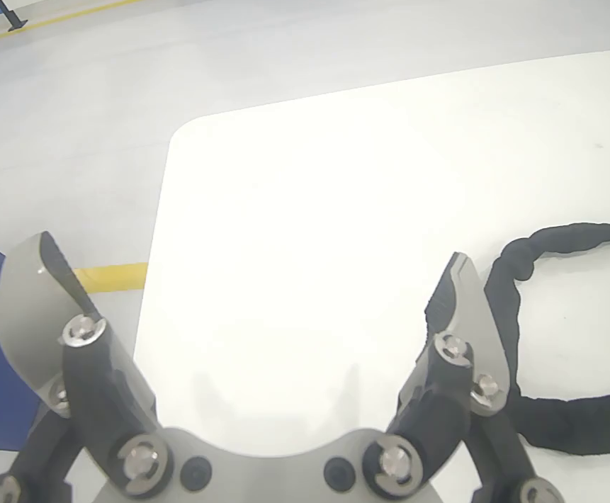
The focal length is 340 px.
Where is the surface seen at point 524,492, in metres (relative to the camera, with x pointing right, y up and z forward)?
(0.042, -0.047, 0.067)

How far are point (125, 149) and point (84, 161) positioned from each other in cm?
20.6

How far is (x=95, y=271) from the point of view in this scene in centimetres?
119.9

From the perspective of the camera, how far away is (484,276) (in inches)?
12.87

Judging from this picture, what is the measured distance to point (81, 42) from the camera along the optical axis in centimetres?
219.6

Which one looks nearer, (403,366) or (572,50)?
(403,366)

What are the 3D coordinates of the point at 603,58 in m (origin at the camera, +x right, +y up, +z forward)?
(0.429, 0.276, 0.481)

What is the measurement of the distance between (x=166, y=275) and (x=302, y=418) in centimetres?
20.4

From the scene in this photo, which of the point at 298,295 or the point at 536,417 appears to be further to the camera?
the point at 298,295

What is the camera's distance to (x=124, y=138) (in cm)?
156.5

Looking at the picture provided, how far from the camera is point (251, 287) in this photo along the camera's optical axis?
34.6 cm

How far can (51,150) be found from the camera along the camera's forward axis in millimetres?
1582

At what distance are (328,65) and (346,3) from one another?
0.677m

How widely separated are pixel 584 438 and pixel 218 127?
0.507 m

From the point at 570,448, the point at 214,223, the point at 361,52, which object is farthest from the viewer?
the point at 361,52

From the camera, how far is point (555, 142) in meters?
0.407

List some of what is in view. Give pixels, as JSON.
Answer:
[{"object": "black-sleeved chain lock", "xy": [605, 433]}]

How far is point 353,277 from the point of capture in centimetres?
34.1
